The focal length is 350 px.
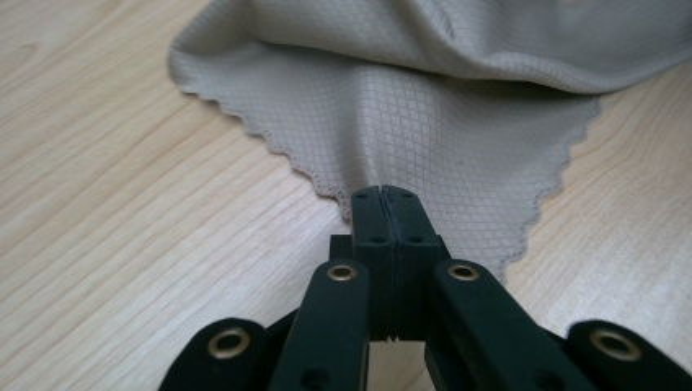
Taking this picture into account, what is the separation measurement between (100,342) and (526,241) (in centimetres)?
13.4

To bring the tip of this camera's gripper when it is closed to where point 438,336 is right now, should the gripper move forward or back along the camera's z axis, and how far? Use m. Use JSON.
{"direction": "back", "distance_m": 0.042}

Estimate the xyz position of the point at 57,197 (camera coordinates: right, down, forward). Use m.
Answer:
(-0.110, 0.001, 0.134)

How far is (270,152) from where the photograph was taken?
5.20 inches

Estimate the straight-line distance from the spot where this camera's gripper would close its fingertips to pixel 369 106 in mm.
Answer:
36

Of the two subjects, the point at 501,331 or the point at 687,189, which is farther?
the point at 687,189

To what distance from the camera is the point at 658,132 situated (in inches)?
5.05

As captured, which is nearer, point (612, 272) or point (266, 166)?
point (612, 272)

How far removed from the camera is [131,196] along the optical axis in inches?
5.21

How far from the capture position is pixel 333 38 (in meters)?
0.137

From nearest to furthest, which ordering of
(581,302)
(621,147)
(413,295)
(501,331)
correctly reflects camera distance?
(501,331), (413,295), (581,302), (621,147)

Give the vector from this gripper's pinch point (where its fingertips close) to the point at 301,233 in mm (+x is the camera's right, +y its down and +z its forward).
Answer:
(-25, 7, 8)

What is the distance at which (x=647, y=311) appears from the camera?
101 millimetres

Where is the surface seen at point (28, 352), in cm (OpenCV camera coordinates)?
(-9.7, 4.9, 10.8)

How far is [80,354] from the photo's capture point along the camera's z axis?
107mm

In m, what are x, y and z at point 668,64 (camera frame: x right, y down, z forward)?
(0.132, -0.053, 0.143)

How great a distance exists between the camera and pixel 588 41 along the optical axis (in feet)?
0.492

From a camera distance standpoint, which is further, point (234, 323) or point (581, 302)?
point (581, 302)

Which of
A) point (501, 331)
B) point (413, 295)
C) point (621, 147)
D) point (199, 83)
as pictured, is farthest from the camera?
point (199, 83)

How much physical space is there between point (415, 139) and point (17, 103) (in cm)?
18.0

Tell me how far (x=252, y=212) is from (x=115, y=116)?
83 mm

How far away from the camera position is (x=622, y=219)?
0.114 m

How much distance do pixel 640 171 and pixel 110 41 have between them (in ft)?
0.780

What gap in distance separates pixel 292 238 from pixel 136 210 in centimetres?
6.1

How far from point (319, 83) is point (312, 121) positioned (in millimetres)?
19

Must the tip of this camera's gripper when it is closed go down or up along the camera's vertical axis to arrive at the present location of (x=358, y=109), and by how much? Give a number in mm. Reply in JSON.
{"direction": "up", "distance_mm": 35}

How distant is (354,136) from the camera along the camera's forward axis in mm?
114
